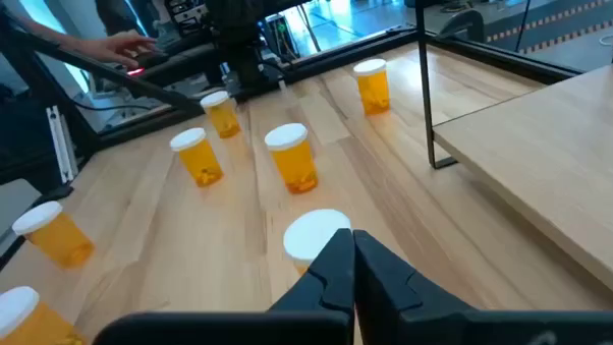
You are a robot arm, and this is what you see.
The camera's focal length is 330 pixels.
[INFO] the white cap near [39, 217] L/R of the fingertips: Left.
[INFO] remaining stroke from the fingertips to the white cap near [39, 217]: 21.2 centimeters.
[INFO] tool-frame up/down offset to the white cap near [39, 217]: 9.5 centimeters down.
